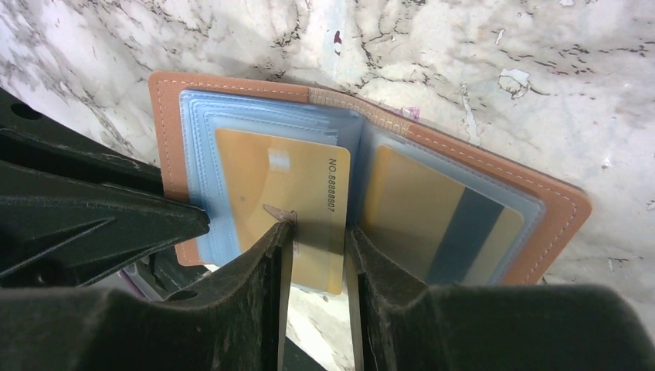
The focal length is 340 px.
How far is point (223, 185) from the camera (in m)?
0.142
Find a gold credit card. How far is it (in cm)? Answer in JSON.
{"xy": [287, 174], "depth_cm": 13.0}
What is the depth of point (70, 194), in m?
0.124
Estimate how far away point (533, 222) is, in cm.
10.2
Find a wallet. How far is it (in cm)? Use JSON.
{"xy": [283, 152], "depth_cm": 12.5}
